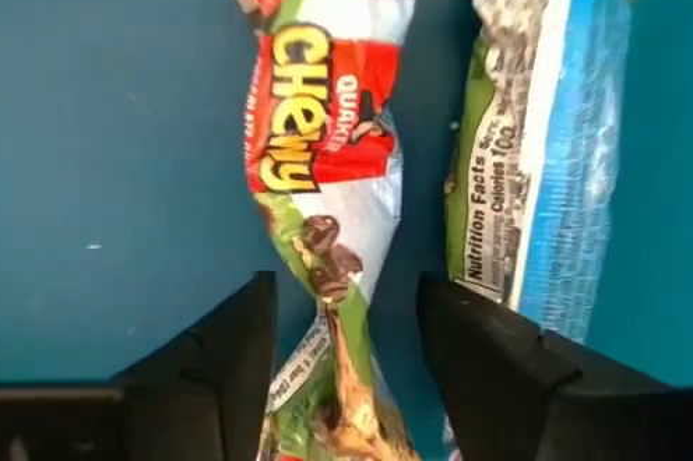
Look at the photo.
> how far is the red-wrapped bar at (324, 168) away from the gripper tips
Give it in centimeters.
About 3.6 cm.
